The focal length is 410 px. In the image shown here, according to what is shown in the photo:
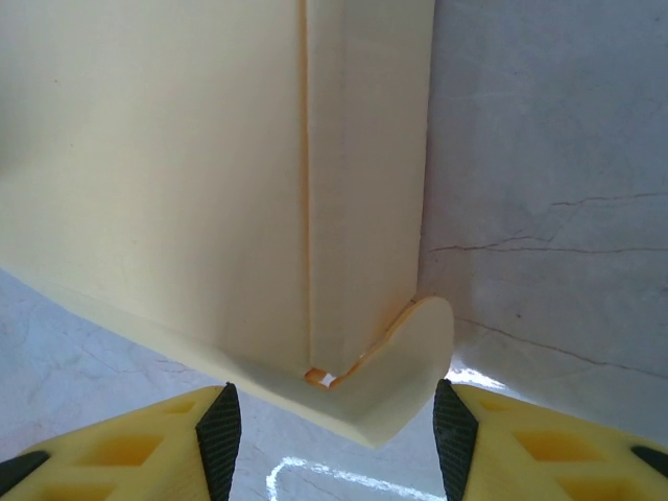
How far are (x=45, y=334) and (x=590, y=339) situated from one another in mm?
262

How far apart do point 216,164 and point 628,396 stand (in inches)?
3.92

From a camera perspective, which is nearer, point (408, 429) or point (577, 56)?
point (577, 56)

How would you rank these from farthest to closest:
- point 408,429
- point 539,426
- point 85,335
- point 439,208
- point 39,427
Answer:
point 39,427
point 85,335
point 408,429
point 439,208
point 539,426

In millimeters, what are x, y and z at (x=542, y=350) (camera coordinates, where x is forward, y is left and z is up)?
(92, -48, -22)

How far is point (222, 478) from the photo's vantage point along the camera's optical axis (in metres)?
0.083

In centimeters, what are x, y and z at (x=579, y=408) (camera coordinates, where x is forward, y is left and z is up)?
(9.1, -5.6, -3.5)

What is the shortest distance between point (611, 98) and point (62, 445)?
111 mm

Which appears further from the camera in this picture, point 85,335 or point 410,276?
point 85,335

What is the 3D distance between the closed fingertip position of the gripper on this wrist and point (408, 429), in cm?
3.6

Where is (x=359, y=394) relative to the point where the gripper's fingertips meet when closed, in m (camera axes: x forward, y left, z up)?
(0.001, -0.005, 0.003)

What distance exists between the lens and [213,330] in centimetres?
10.2

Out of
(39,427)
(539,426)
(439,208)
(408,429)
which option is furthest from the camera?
(39,427)

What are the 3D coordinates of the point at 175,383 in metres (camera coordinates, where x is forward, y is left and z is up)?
(0.174, 0.065, -0.056)

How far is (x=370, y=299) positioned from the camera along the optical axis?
0.091 meters

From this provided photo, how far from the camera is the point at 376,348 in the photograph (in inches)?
3.63

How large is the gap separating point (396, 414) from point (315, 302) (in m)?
0.036

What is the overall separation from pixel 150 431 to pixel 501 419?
0.200 feet

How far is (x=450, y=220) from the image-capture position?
95 millimetres

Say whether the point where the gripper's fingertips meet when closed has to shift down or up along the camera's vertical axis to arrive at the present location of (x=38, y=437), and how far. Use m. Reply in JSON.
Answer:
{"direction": "down", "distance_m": 0.095}

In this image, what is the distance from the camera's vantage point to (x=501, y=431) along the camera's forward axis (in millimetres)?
67

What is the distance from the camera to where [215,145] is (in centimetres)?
8.6

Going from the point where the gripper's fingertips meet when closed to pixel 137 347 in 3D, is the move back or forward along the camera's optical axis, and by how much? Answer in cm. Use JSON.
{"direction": "forward", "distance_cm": 9.0}

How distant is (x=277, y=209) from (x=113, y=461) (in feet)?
0.173

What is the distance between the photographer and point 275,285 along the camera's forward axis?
9.0 centimetres

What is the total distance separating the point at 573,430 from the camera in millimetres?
67
